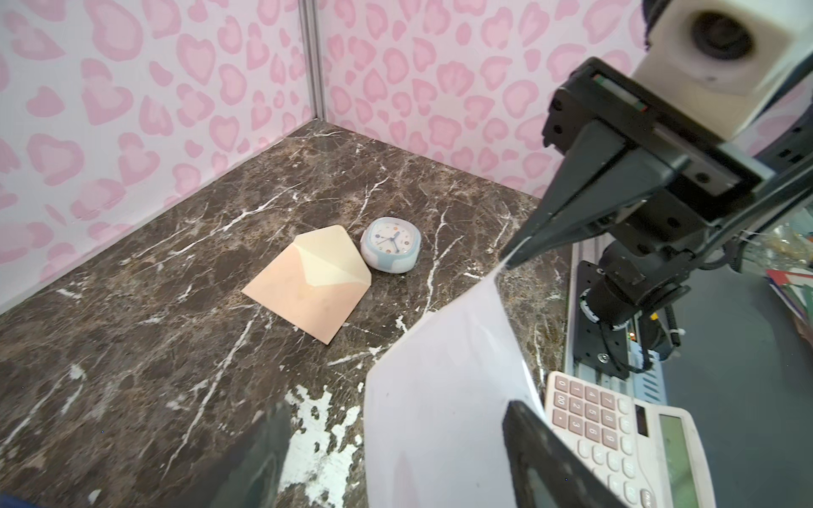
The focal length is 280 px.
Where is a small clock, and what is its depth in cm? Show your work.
Position in the image: (391, 238)
Opposite edges: (362, 237), (418, 252)
Apparent size = √((418 - 362)² + (252 - 237)²) = 58 px
Real size ≈ 9.7 cm
Distance from the camera = focal length × real size / apparent size = 280 × 9.7 / 58 = 46.8 cm
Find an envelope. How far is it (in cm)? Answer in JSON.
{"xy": [311, 286], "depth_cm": 44.6}
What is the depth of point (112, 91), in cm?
43.1
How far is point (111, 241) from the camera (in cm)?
46.9
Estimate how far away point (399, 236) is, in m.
0.491
